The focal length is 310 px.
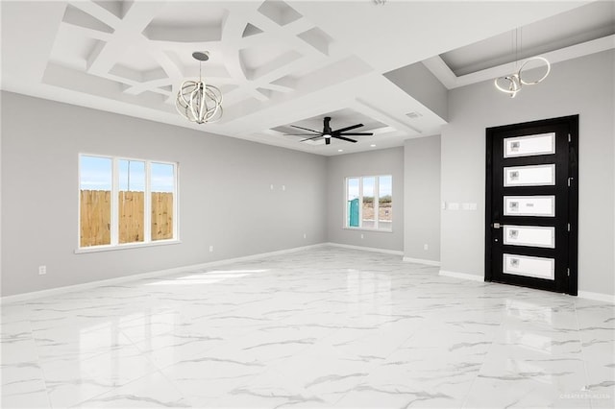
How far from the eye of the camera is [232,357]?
2.72 m

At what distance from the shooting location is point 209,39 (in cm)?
329

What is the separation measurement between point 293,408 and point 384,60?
337 cm

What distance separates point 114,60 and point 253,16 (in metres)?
2.00

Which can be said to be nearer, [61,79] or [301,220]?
[61,79]

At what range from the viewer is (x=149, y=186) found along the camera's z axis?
19.1 ft

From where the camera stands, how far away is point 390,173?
334 inches

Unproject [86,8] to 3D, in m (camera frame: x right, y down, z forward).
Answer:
(-1.88, -1.67, 2.62)

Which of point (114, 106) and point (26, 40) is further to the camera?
point (114, 106)

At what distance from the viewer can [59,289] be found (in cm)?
461

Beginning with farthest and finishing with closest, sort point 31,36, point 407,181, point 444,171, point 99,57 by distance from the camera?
point 407,181, point 444,171, point 99,57, point 31,36

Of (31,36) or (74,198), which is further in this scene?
(74,198)

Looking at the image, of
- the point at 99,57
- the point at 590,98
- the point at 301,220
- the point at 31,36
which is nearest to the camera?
the point at 31,36

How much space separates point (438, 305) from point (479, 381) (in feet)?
5.86

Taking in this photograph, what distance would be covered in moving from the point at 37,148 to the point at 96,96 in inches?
44.4

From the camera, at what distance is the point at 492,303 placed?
4.17 meters

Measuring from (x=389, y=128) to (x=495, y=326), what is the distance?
4.78 meters

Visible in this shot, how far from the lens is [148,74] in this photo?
4363mm

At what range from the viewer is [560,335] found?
3166 mm

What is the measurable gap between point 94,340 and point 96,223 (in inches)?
107

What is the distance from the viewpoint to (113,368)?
8.34 feet

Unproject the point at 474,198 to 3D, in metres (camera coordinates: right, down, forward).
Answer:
(2.93, -0.11, 5.43)

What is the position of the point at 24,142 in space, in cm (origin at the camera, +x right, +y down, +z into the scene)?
(-398, -87, 434)
